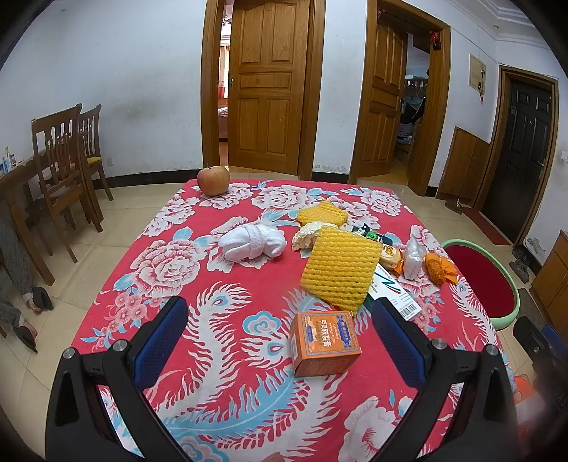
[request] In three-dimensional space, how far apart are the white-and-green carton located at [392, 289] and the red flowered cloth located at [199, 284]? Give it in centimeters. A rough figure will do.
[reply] 23
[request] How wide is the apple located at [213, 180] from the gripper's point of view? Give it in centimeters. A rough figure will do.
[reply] 7
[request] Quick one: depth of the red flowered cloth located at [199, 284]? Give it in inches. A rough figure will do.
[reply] 10
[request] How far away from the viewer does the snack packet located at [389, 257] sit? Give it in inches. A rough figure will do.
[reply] 11
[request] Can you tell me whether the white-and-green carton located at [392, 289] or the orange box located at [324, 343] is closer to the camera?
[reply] orange box
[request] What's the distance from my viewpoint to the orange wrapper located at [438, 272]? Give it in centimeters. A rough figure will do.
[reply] 25
